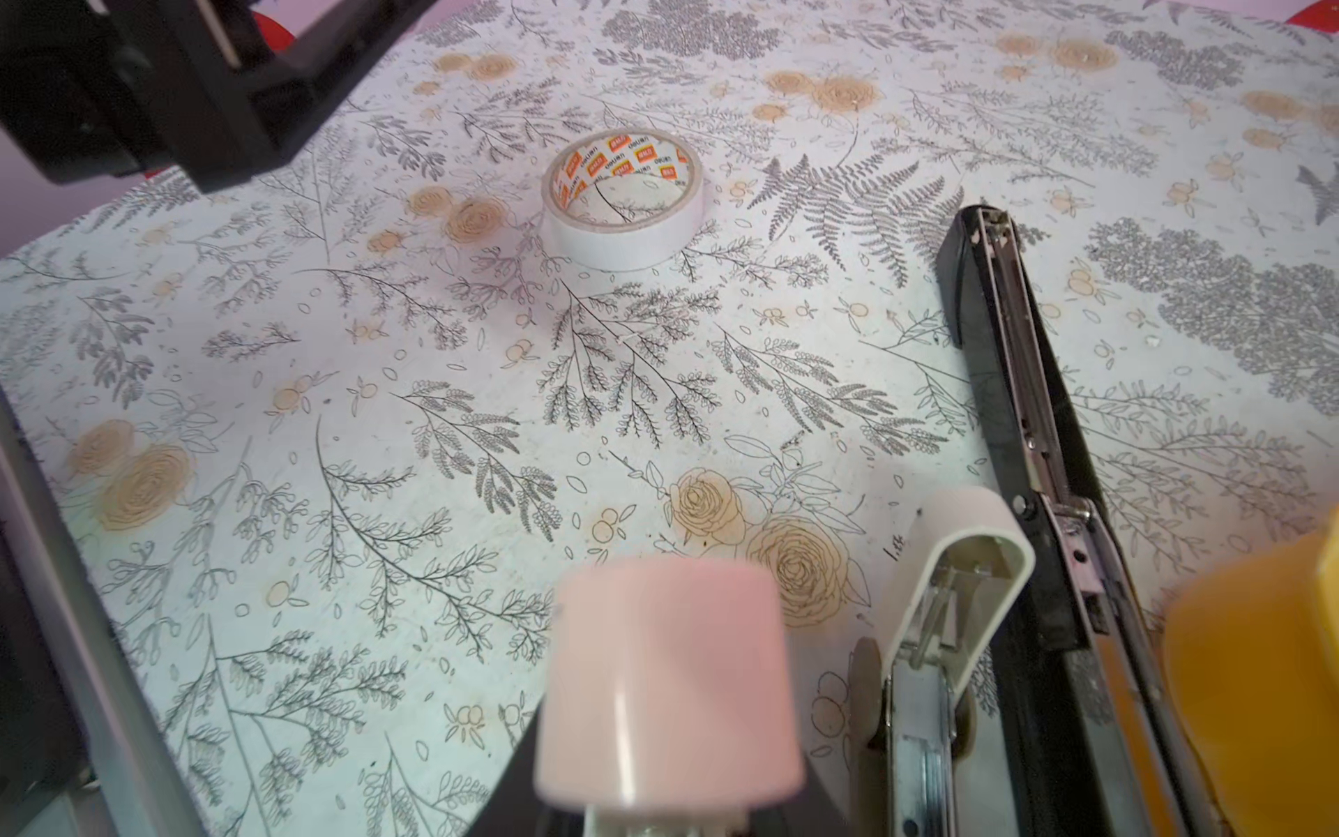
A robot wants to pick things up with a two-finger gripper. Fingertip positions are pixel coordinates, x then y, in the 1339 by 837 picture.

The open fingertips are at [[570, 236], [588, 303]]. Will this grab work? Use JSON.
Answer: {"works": false, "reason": "finger_hits_object"}

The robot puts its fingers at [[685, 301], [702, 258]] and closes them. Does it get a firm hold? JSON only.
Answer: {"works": false, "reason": "misses"}

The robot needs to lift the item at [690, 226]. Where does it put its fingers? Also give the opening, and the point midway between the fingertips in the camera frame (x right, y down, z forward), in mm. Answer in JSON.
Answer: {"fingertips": [[669, 199], [720, 190]], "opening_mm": 31, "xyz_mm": [20, -118, 279]}

